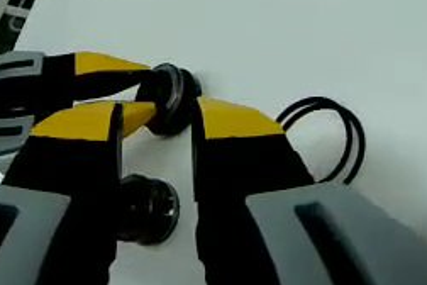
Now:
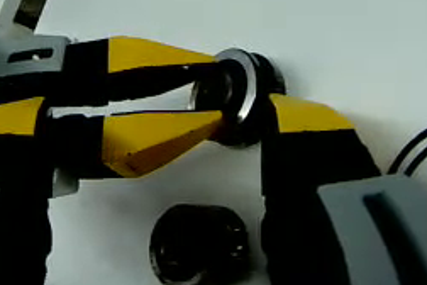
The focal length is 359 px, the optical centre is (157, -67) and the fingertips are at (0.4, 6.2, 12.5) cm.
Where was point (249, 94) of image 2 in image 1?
[175, 93]
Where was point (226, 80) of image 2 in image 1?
[157, 82]
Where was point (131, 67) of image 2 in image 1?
[92, 70]
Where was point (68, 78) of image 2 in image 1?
[45, 80]
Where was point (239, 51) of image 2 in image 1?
[169, 65]
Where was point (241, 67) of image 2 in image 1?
[169, 75]
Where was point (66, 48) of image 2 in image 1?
[44, 59]
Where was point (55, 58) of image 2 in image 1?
[35, 66]
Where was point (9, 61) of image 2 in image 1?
out of view
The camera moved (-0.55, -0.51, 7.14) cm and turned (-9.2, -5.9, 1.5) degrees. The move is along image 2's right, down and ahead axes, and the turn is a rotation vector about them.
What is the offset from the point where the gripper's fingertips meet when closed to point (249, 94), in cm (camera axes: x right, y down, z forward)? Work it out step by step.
Match in image 1: (175, 93)
Lens distortion: noticeable, but triangulation still works here
Corrected for the turn = (175, 93) rotated by (9.2, 5.9, -1.5) degrees = (214, 28)
Shift in y = 28 − 94 = -66 px
Pixels from centre = 28 − (-67) = 95 px
Depth = (focal length × move down − pixels from centre × move ahead) ÷ shift = (359 × (-0.51) − 95 × 7.14) ÷ (-66) = (-183.09 − 678.3) ÷ (-66) = -861.39 ÷ (-66) = 13.1 cm
Right of the camera ≈ 3.7 cm
Down from the camera ≈ 6.4 cm
From the fingertips = (right, down, depth) − fingertips = (3.7, 6.4, 13.1) − (0.4, 6.2, 12.5) = (3.3, 0.2, 0.6) cm
Between the fingers? maybe
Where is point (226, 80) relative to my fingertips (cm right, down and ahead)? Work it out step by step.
Match in image 1: (157, 82)
Lens distortion: noticeable, but triangulation still works here
Corrected for the turn = (157, 82) rotated by (9.2, 5.9, -1.5) degrees = (196, 18)
Shift in y = 18 − 80 = -62 px
Pixels from centre = 18 − (-67) = 85 px
Depth = (focal length × move down − pixels from centre × move ahead) ÷ shift = (359 × (-0.51) − 85 × 7.14) ÷ (-62) = (-183.09 − 606.9) ÷ (-62) = -789.99 ÷ (-62) = 12.7 cm
Right of the camera ≈ 2.6 cm
Down from the camera ≈ 5.6 cm
From the fingertips = (right, down, depth) − fingertips = (2.6, 5.6, 12.7) − (0.4, 6.2, 12.5) = (2.2, -0.6, 0.2) cm
Between the fingers? maybe
